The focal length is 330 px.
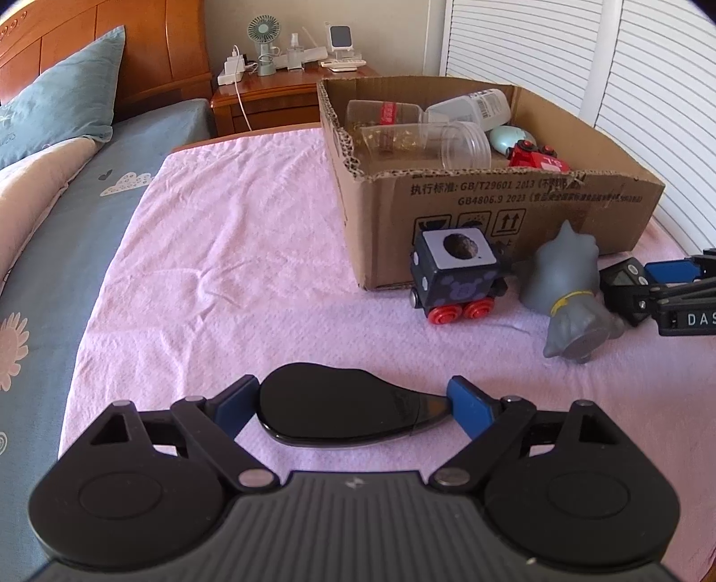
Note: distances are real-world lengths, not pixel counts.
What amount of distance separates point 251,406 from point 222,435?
0.057 m

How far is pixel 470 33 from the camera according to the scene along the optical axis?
77.6cm

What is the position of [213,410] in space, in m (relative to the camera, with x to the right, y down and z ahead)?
(-0.047, 0.037, 0.100)

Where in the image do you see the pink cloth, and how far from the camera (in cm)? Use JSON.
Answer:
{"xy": [215, 269], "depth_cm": 20.8}

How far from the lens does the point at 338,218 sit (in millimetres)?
241

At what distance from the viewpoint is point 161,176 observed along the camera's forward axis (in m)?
0.299

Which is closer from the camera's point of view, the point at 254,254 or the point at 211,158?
the point at 254,254

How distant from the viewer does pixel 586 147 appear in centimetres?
24.0

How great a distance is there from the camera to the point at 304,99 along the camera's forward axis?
0.737 m

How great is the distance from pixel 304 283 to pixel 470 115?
222mm

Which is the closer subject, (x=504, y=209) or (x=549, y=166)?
(x=504, y=209)

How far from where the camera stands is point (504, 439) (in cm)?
7.1

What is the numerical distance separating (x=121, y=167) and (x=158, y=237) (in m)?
0.470

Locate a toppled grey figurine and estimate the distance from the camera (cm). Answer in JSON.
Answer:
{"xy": [571, 296], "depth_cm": 14.6}

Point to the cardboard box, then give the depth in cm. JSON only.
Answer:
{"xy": [492, 211], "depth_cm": 16.0}

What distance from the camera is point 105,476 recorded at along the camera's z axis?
0.158 ft

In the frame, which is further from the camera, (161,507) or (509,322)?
(509,322)

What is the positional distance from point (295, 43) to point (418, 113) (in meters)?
0.826

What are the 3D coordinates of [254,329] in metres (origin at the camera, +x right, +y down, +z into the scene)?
(-0.054, 0.016, 0.178)

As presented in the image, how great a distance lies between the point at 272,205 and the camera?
25.3 cm
